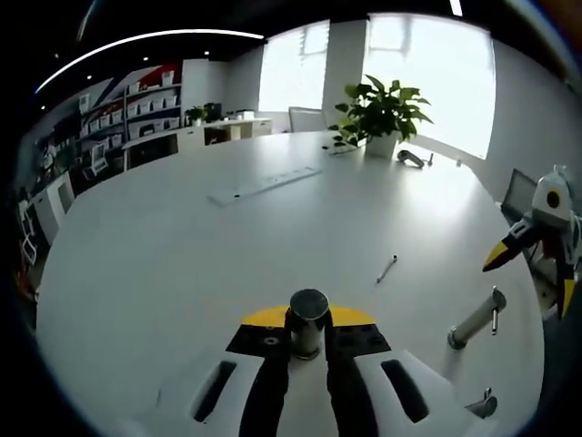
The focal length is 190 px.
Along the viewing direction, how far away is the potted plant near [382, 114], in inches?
About 24.7 in.
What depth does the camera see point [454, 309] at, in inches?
It's 5.9 in away.
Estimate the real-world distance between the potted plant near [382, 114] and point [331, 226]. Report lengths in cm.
It's about 61.9 cm.
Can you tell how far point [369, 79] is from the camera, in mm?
Its depth is about 606 mm.
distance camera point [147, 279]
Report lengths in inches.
Roughly 6.0 in.
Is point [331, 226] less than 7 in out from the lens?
no
